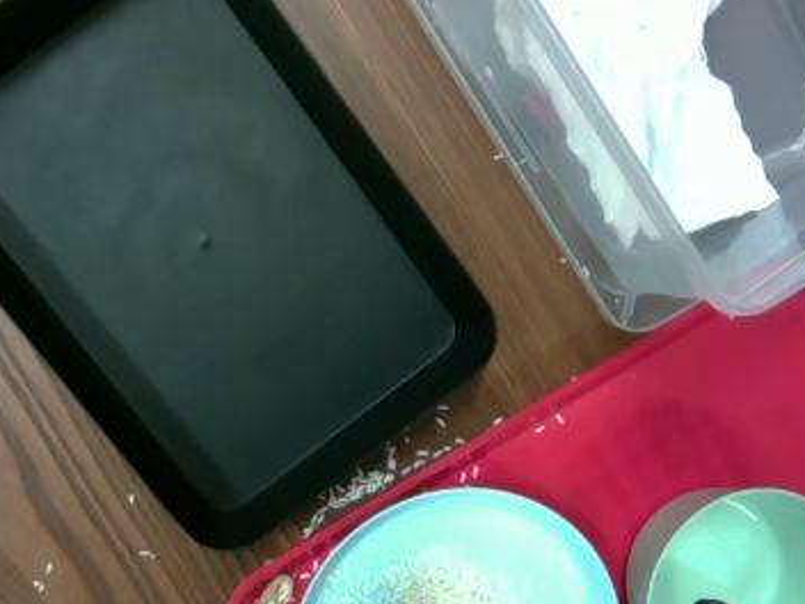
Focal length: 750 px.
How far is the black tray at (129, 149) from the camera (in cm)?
39.9
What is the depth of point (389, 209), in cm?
40.1
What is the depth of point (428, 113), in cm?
40.0
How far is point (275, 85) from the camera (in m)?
0.392
